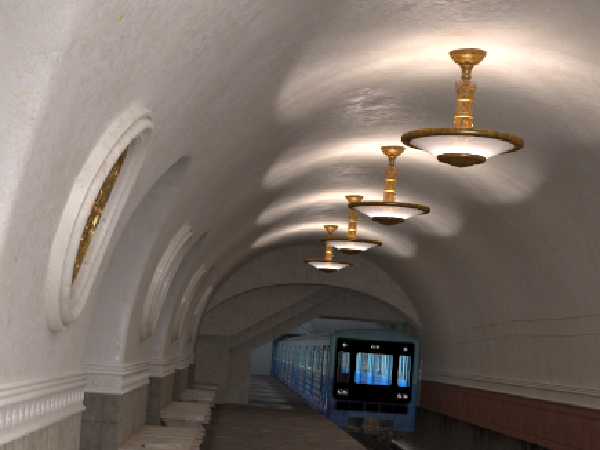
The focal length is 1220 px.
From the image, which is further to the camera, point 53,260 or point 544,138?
point 544,138

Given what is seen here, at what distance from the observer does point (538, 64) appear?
33.8 feet

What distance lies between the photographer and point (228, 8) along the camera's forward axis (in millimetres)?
6366

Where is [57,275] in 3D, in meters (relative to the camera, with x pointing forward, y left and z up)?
(5.75, 1.15, -0.24)

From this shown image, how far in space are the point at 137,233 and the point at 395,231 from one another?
1310cm

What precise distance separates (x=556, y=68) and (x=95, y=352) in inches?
180

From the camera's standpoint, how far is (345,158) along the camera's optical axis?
1571cm

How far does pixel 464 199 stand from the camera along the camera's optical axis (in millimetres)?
17235

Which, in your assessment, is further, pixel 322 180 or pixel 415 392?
pixel 415 392

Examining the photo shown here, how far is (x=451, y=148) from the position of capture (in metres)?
9.95

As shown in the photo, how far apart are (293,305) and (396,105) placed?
18698mm

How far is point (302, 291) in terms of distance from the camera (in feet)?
98.8

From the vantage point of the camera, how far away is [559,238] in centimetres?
1524

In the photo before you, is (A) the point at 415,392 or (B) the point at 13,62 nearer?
(B) the point at 13,62

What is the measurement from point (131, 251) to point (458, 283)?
13075 mm

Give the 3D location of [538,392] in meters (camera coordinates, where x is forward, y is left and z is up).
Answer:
(18.40, -3.59, -2.53)

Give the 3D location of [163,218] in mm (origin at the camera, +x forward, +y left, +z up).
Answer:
(10225, 1143, 50)

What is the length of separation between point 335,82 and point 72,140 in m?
5.62

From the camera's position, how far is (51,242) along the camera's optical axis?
18.5 ft

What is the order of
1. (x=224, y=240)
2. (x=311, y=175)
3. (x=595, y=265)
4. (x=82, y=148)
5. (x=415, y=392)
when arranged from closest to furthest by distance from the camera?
(x=82, y=148) → (x=595, y=265) → (x=311, y=175) → (x=224, y=240) → (x=415, y=392)

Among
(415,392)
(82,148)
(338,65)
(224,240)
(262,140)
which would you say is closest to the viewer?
(82,148)

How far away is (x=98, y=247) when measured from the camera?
6.71 meters

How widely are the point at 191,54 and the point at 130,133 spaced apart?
77 cm
